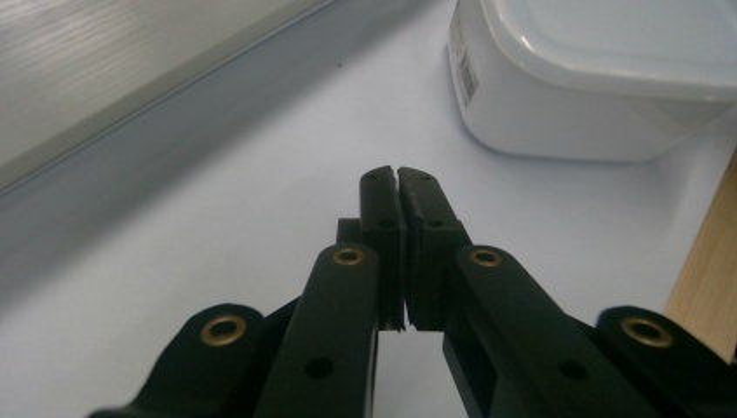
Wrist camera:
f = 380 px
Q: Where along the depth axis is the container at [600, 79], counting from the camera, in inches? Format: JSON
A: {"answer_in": 5.7}
